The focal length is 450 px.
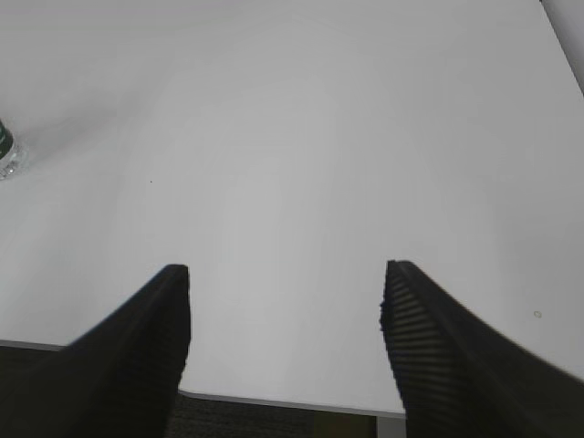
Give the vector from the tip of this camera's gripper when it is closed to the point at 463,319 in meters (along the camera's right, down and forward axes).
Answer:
(0.034, -0.003, -0.034)

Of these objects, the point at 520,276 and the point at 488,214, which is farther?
the point at 488,214

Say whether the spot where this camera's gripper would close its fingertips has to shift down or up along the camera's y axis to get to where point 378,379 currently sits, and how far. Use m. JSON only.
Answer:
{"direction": "down", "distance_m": 0.104}

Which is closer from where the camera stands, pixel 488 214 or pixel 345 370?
pixel 345 370

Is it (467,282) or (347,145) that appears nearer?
(467,282)

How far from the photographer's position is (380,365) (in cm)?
33.6

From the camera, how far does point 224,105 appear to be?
0.502 meters

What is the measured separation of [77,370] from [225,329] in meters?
0.287

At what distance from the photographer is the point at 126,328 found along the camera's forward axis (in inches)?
3.37

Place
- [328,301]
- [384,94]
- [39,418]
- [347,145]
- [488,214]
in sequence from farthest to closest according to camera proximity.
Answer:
1. [384,94]
2. [347,145]
3. [488,214]
4. [328,301]
5. [39,418]

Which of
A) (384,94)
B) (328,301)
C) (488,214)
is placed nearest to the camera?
(328,301)

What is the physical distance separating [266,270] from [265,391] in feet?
0.316

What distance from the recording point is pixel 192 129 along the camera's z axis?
18.88 inches

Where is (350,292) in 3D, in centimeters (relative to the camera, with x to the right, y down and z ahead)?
(4.7, 7.5, 37.1)

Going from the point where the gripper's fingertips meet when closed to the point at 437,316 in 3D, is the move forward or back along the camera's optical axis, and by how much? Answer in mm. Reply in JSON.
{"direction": "back", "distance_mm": 33}

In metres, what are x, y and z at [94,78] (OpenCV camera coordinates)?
(-0.232, -0.144, 0.524)

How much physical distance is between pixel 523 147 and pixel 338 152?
0.192 meters

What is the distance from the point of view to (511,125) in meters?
0.488

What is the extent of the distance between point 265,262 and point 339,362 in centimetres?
10.2

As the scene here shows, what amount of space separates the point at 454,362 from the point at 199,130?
17.16 inches

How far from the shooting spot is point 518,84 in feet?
1.731

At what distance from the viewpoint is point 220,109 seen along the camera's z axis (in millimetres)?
497

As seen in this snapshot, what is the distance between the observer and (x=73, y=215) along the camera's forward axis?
1.349 ft

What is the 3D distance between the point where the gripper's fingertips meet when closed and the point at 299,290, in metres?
0.254

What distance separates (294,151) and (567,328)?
285 millimetres

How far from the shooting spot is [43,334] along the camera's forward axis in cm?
34.4

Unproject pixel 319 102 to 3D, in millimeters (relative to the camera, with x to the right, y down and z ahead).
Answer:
(29, -113, 506)
